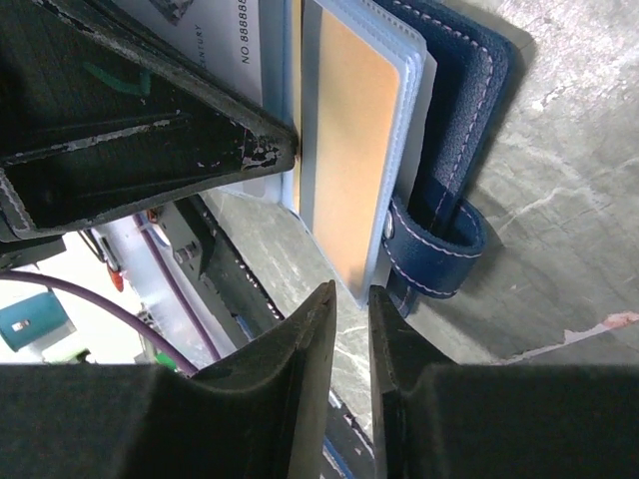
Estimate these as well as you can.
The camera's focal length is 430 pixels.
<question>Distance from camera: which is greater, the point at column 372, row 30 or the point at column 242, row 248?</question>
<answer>The point at column 242, row 248</answer>
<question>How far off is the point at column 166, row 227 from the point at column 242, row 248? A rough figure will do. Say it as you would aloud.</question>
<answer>One hundred seven millimetres</answer>
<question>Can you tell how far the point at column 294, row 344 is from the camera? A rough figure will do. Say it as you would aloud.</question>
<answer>Ninety millimetres</answer>
